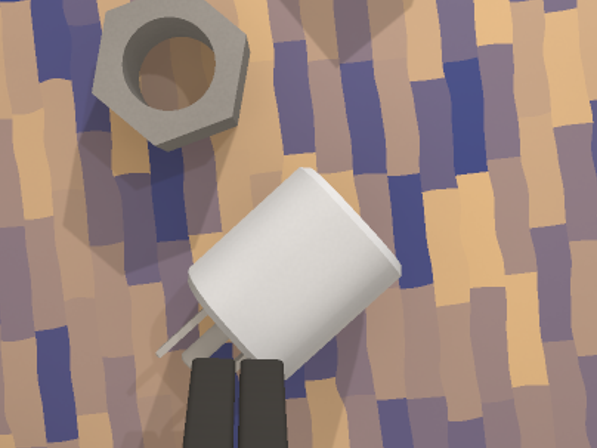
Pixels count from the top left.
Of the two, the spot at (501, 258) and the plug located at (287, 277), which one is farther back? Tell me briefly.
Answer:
the spot at (501, 258)
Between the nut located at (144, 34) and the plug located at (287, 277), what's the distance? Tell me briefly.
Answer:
Estimated: 0.068 m.
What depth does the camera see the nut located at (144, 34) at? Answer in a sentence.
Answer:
Its depth is about 0.147 m.
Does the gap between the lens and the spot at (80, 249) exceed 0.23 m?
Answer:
No
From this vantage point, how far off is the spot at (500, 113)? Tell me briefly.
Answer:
Somewhere near 0.161 m.
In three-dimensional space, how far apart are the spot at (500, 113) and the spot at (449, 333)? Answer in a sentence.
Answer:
The distance is about 0.055 m.
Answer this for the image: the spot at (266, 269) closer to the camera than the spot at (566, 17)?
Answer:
Yes
